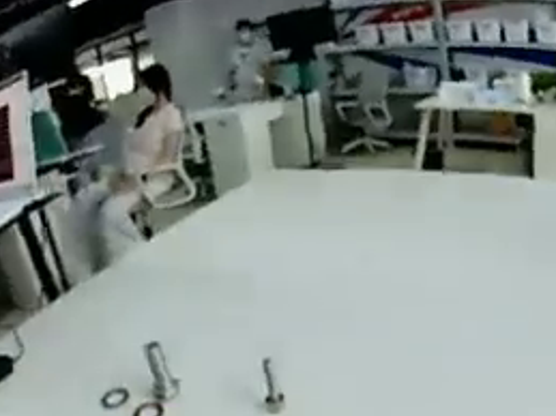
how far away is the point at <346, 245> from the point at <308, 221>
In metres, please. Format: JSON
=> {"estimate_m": 0.160}
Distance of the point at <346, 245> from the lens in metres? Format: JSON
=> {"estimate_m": 0.791}
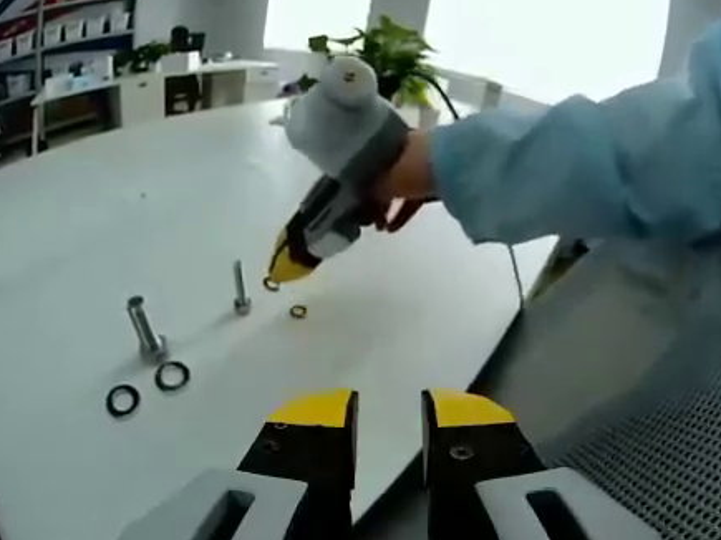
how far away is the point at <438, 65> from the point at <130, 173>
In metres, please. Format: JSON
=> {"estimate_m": 2.548}
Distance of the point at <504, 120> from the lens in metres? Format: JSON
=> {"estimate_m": 0.209}
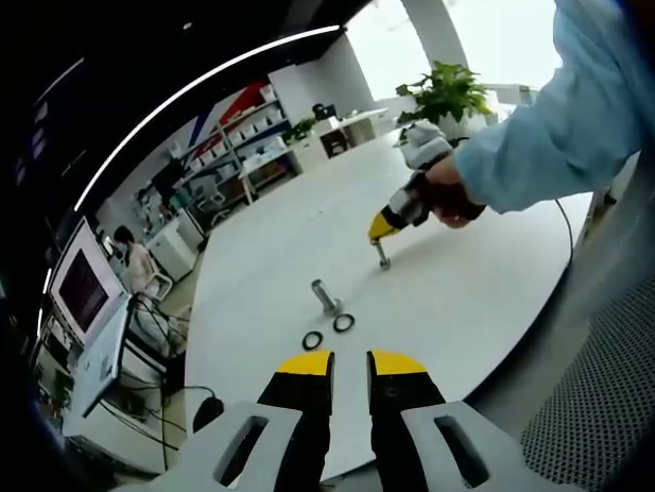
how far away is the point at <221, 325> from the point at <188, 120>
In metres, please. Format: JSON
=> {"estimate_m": 6.141}
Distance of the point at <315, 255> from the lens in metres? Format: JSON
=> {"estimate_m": 0.505}
